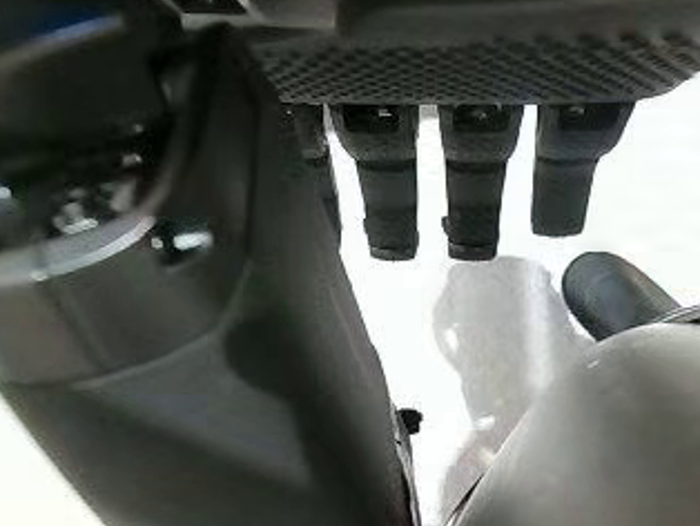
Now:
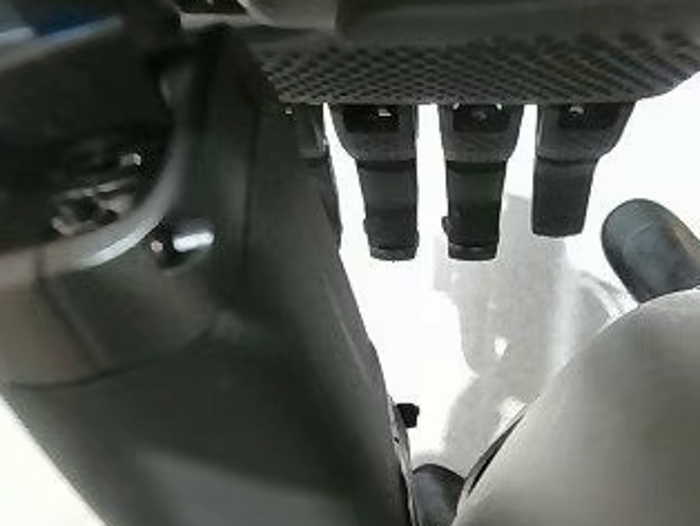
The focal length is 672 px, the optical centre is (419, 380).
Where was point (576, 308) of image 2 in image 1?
[547, 364]
